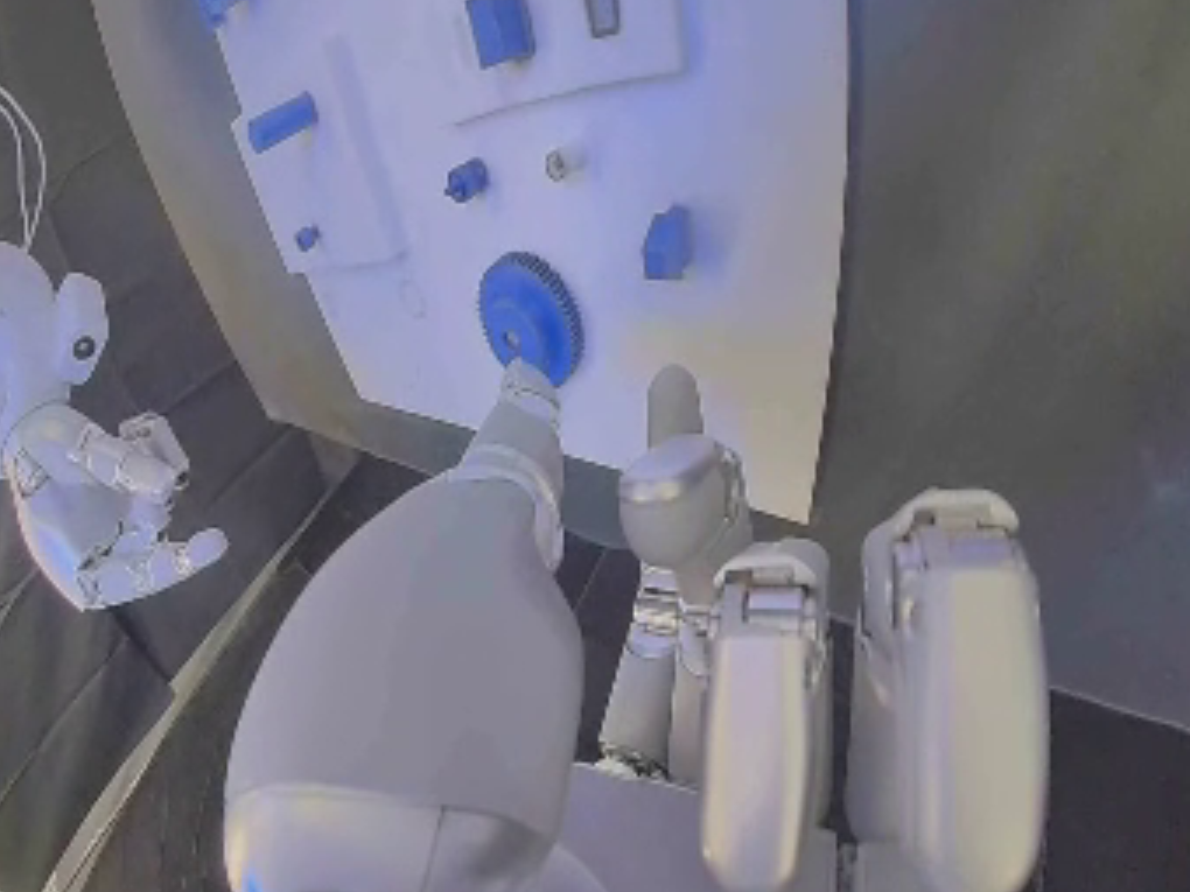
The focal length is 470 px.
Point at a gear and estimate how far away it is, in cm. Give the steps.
Position in the image: (530, 309)
Opposite edges: (480, 290), (583, 342)
Size in the image = √((583 - 480)² + (342 - 290)²) = 115 px
Real size ≈ 5.7 cm
Distance = focal length · real size / size in the image = 470 · 5.7 / 115 = 23.3 cm
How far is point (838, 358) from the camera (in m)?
0.168
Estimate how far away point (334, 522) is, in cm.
116.5
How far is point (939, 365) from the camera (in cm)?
14.5
